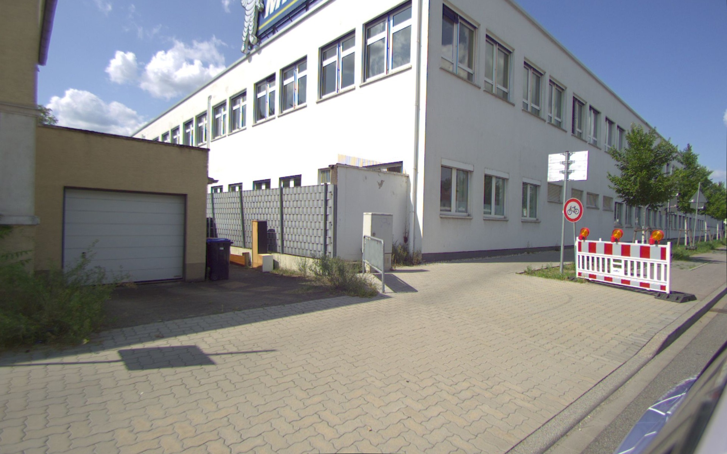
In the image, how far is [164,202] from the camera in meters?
9.37

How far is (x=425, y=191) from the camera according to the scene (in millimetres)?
11742

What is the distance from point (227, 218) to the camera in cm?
1467

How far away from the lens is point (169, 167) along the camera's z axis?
29.9 ft

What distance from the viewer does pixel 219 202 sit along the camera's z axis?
49.4 ft

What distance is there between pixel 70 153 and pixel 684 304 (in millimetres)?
12345

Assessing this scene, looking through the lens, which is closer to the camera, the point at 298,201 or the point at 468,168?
the point at 298,201

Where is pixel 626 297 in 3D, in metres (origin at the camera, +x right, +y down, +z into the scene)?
(5.17, 1.40, 7.24)

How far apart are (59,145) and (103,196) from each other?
129cm

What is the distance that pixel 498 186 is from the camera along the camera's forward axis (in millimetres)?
16945

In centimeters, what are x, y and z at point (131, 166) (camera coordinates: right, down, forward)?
(-519, -123, 858)

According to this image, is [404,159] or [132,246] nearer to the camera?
[132,246]

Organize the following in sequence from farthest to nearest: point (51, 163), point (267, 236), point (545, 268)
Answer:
point (267, 236)
point (545, 268)
point (51, 163)

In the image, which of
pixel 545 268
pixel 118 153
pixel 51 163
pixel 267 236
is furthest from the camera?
pixel 267 236

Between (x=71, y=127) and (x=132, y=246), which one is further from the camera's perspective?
(x=132, y=246)

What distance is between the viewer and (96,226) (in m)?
8.41

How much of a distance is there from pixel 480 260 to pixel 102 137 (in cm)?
1124

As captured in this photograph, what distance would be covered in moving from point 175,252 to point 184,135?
75.5 feet

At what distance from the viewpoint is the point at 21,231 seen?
5.08 metres

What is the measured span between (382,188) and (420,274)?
323cm

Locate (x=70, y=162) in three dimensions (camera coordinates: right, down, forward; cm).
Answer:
(-600, -121, 783)

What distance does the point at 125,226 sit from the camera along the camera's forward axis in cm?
879

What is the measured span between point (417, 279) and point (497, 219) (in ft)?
25.3
